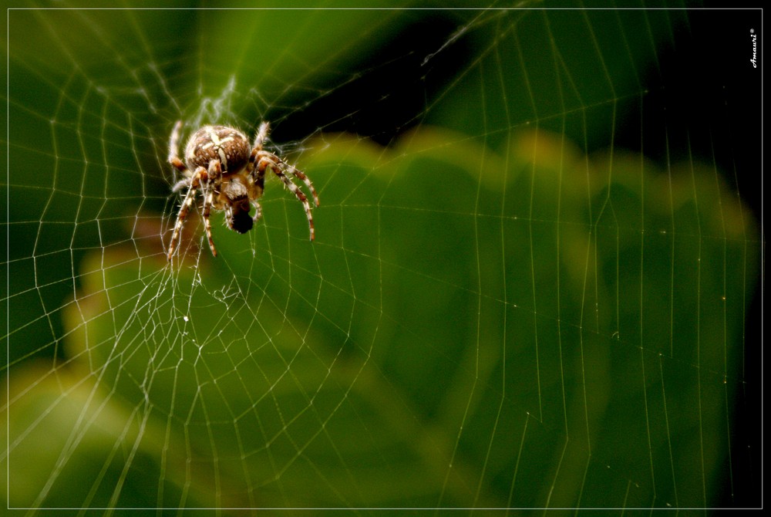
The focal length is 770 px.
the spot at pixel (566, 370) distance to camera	6.8 cm.
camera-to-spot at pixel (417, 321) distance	6.7 cm.
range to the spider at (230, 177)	10.2 cm.
